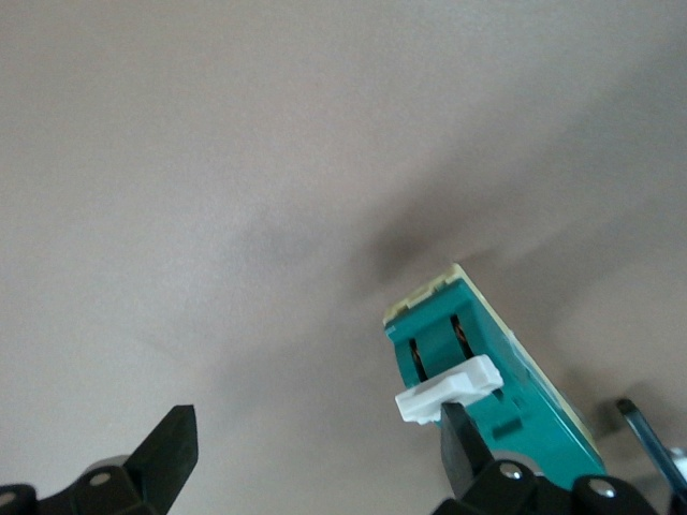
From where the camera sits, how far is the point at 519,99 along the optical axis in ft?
0.560

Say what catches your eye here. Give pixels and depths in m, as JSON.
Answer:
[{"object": "white lever", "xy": [451, 387], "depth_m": 0.156}]

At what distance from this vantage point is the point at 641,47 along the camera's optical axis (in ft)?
0.515

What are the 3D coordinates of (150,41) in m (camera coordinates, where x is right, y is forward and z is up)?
(-0.091, 0.192, 0.102)

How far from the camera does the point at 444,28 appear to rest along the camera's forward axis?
16.7cm

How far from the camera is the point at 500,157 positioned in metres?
0.179

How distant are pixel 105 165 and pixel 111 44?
0.195 feet

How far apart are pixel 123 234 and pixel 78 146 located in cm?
5.1

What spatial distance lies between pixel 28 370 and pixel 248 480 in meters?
0.169

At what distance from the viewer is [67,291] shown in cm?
25.2

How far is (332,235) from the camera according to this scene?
8.12 inches

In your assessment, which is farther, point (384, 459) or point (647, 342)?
point (384, 459)

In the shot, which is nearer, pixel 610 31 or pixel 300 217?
pixel 610 31

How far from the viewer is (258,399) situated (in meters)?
0.252

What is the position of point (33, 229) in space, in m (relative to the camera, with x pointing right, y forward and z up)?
(-0.183, 0.241, 0.018)

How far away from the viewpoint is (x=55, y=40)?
0.200m

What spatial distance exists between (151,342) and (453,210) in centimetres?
19.4

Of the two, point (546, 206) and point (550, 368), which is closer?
point (546, 206)
